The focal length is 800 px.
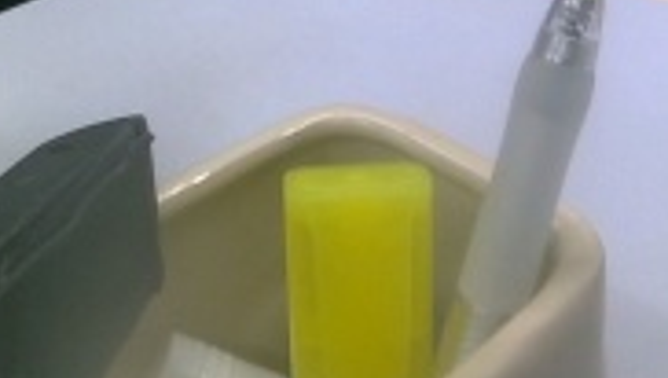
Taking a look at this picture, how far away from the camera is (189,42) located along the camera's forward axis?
0.45 m

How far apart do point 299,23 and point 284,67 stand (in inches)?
1.89

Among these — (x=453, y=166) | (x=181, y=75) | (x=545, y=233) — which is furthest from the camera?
(x=181, y=75)

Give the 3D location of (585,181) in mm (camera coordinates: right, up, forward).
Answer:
(97, 3, 300)

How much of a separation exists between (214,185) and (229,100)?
23.3 cm

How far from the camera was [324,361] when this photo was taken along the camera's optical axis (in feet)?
0.45

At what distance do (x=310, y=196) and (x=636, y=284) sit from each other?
6.68 inches

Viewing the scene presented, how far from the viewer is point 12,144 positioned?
0.40 m

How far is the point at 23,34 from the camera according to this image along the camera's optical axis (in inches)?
19.34

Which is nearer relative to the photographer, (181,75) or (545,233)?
(545,233)

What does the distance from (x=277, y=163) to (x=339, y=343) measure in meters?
0.05

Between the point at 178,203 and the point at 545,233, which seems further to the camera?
the point at 178,203

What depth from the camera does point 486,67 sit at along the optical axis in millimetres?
374

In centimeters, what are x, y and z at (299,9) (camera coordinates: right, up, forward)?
(-1.9, 10.3, 45.6)

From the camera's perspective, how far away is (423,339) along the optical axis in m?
0.14

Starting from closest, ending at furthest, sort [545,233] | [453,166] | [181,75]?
[545,233], [453,166], [181,75]

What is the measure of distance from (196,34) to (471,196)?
0.33 meters

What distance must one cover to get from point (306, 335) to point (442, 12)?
12.60 inches

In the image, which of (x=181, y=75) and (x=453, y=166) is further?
(x=181, y=75)

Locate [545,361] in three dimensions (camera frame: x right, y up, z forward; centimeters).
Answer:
(3.1, -2.5, 11.7)

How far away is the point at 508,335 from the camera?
11.6 cm

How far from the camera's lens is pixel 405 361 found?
0.14 metres

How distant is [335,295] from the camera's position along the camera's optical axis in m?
0.13
